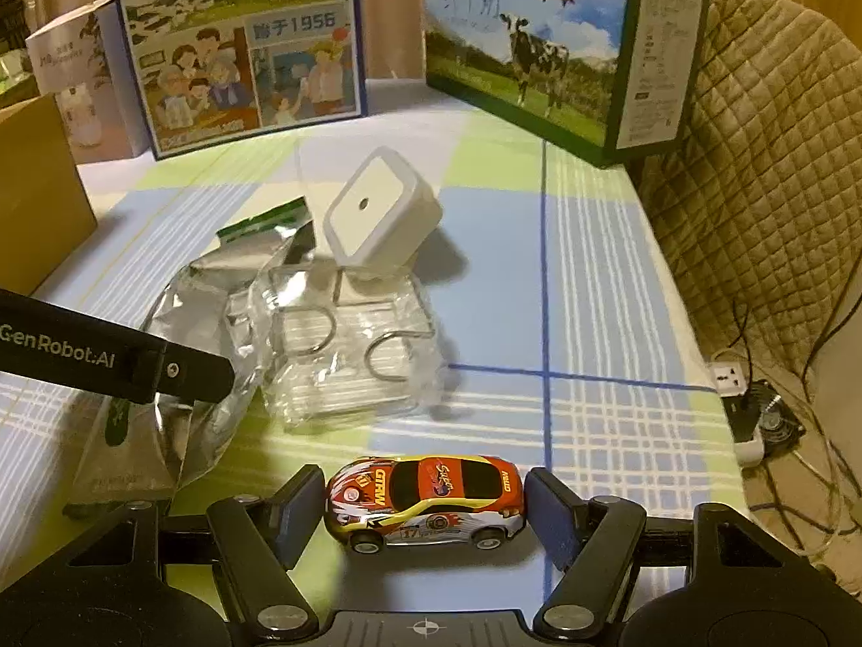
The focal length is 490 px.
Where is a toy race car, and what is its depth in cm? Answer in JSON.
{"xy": [410, 499], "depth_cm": 12.5}
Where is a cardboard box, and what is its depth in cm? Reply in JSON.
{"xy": [573, 32], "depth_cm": 31.0}
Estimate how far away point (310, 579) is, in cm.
16.1
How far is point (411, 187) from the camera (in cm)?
23.4
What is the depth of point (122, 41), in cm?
33.4
